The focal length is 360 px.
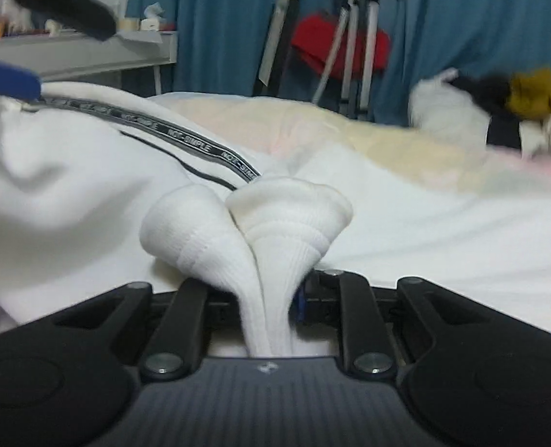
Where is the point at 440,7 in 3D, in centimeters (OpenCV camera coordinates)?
(68.2, -85.3, 115.3)

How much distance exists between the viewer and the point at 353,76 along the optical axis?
1315 millimetres

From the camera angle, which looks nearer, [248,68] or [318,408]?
[318,408]

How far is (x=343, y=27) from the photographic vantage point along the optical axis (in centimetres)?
116.7

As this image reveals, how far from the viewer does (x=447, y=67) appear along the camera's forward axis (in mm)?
1250

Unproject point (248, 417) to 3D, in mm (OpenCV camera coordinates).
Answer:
(-4, 31, 51)

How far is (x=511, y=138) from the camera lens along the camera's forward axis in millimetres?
853

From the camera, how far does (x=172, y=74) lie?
176.9 centimetres

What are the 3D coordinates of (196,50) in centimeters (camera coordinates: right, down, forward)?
(-40.9, -88.1, 166.3)

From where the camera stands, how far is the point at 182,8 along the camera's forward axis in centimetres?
159.0

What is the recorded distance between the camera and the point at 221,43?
159.6cm

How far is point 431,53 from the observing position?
1254mm

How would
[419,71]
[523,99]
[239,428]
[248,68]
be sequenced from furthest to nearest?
[248,68]
[419,71]
[523,99]
[239,428]

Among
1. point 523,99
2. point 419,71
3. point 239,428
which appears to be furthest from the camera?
point 419,71

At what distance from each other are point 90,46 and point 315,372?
1.445m

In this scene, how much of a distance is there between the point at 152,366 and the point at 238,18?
1.770 metres

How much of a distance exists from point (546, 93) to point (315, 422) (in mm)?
1287

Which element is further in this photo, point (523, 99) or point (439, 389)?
point (523, 99)

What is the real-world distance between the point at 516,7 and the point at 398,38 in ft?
1.820

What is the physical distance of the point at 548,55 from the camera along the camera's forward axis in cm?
104.6

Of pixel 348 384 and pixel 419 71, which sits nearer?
pixel 348 384

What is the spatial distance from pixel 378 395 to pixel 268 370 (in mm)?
20

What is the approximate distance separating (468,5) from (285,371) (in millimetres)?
1578
